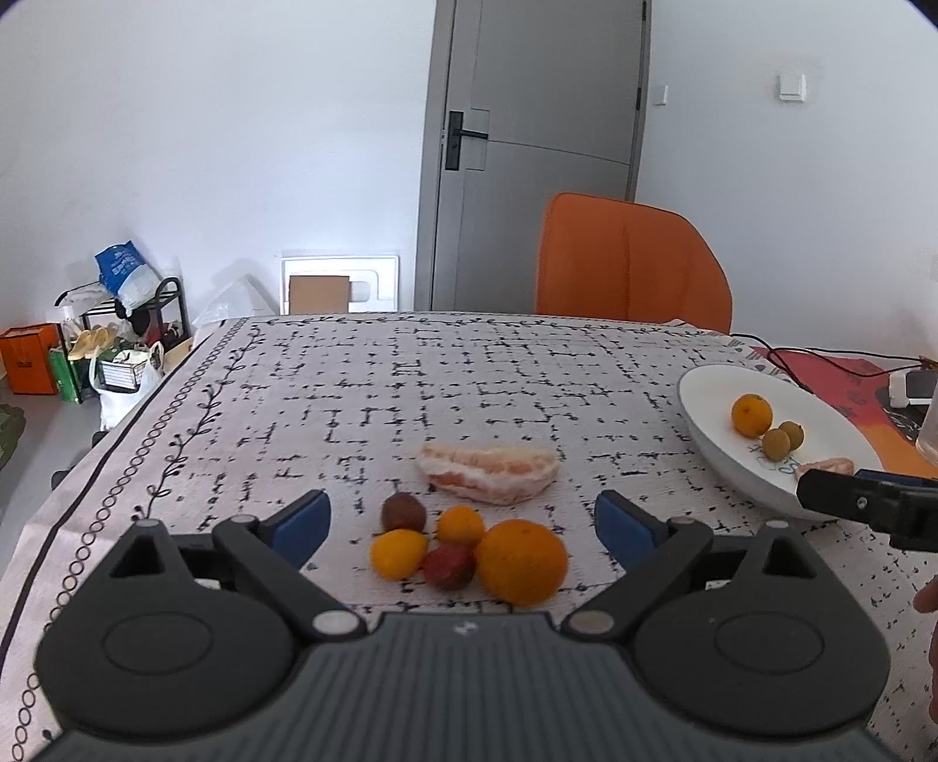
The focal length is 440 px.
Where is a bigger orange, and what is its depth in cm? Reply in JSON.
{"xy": [521, 561], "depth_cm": 17.4}
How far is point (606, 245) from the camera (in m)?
0.760
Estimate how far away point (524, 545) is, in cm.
17.8
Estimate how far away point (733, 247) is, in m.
1.074
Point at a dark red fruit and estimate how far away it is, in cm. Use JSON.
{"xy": [448, 565], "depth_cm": 18.1}
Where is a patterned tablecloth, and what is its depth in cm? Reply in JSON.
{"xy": [411, 376], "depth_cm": 36.6}
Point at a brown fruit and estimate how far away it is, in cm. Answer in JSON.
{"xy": [402, 512], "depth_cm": 20.9}
